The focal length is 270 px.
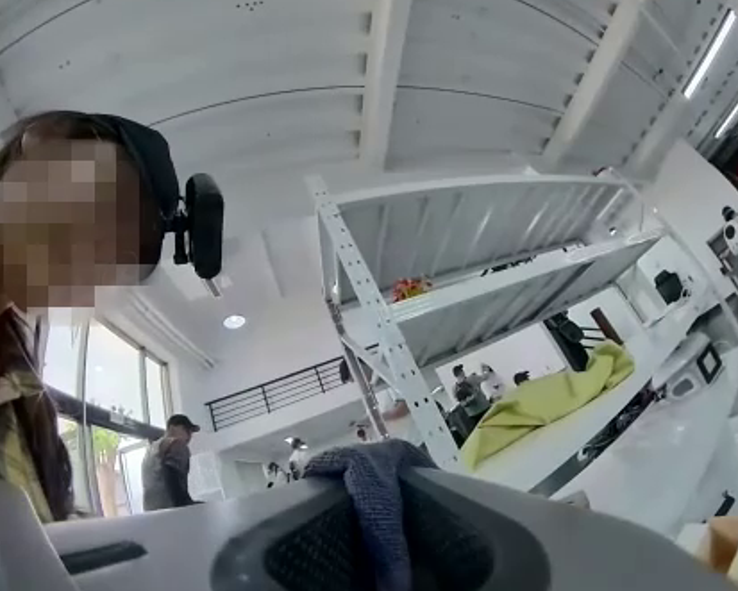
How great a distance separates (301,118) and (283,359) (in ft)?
19.07

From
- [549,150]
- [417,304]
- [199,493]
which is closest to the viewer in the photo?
[417,304]

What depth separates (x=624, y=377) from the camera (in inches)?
21.05

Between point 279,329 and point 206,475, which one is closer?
point 206,475

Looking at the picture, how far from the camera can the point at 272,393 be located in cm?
603.7

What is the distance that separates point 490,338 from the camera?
1241 mm

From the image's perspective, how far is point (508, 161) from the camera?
7.158ft

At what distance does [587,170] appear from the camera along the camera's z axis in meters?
2.52

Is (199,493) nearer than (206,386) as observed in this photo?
Yes

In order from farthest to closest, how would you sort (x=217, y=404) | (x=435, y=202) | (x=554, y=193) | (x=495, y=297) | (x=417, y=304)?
(x=217, y=404), (x=554, y=193), (x=435, y=202), (x=495, y=297), (x=417, y=304)

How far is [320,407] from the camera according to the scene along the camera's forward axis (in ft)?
19.28

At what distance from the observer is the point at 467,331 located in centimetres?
104.0

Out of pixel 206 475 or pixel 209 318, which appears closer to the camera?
pixel 206 475

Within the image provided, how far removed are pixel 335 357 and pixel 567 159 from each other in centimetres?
600.4

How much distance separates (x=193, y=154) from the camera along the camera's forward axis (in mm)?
1387

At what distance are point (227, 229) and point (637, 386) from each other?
205.2 centimetres

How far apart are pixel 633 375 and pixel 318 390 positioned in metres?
6.33

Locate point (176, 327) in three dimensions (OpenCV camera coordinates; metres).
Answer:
(-4.135, 0.573, 5.116)

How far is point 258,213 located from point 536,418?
1755 millimetres

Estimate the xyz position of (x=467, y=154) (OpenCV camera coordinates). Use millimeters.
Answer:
(813, -1225, 2131)

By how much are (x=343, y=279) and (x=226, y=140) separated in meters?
1.16

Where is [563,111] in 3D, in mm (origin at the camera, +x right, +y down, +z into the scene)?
(1783, -1823, 1989)

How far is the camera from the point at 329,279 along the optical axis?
1.18 m
